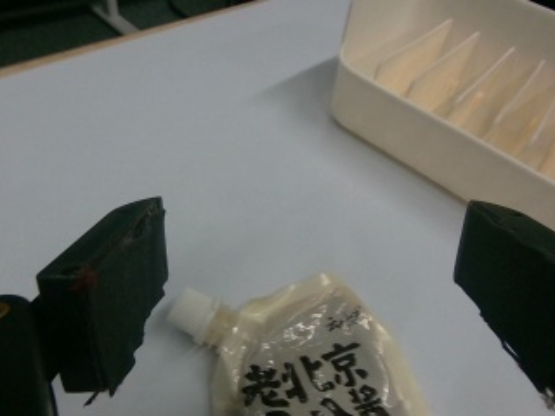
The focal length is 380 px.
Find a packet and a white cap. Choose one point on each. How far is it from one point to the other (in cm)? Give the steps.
Packet: pixel (311, 363), depth ≈ 16.2 cm
White cap: pixel (195, 309), depth ≈ 15.9 cm
Difference in the image plane ≈ 5.5 cm
Depth difference = 16.2 − 15.9 = 0.3 cm
Straight-line distance = √(difference in the image plane² + depth difference²) = √(5.5² + 0.3²) = 5.5 cm
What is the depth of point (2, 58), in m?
1.283
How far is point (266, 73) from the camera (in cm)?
33.0
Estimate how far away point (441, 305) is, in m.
0.204
